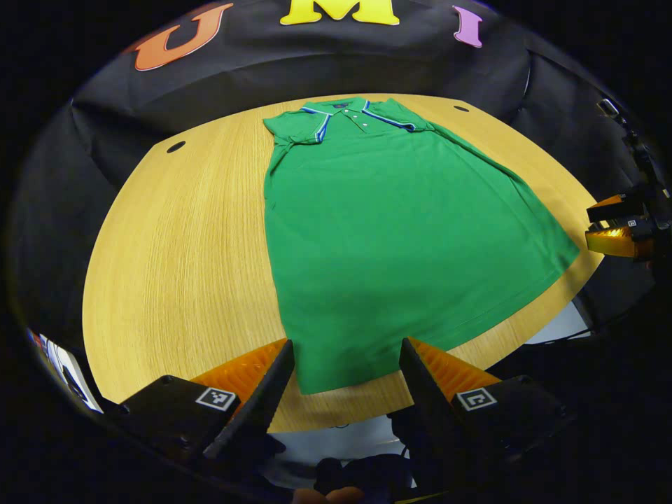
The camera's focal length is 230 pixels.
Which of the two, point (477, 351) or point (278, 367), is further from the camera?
point (477, 351)
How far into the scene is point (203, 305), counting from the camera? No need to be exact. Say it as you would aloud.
seven inches
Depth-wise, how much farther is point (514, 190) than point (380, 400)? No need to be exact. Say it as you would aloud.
five inches
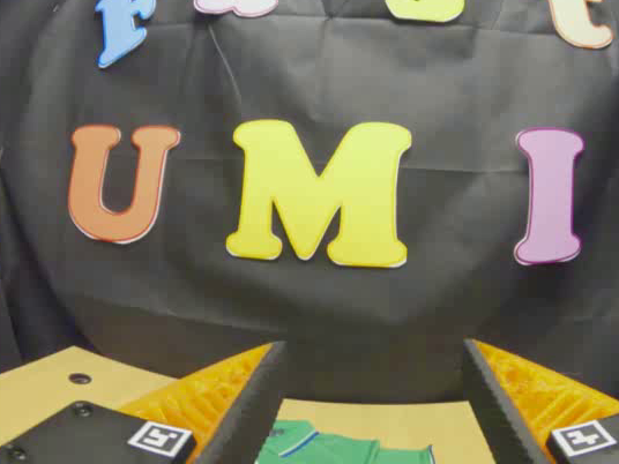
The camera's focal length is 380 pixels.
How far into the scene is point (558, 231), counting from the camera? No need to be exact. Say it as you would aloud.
twenty-five inches
